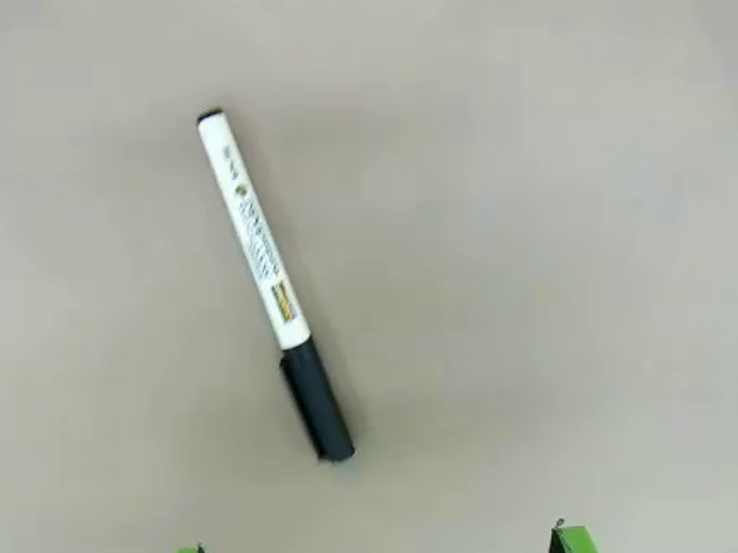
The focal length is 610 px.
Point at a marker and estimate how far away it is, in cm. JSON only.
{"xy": [300, 363], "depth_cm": 22.3}
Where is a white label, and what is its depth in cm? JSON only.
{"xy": [239, 195], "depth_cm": 20.7}
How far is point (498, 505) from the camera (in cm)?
25.5
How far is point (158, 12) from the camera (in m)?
0.187
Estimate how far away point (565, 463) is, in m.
0.249
